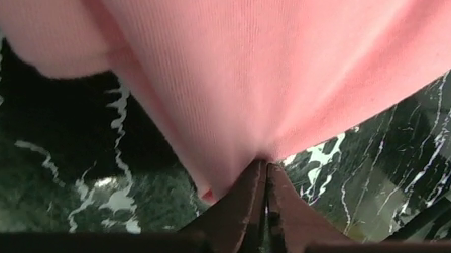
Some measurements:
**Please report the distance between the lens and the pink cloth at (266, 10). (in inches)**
4in

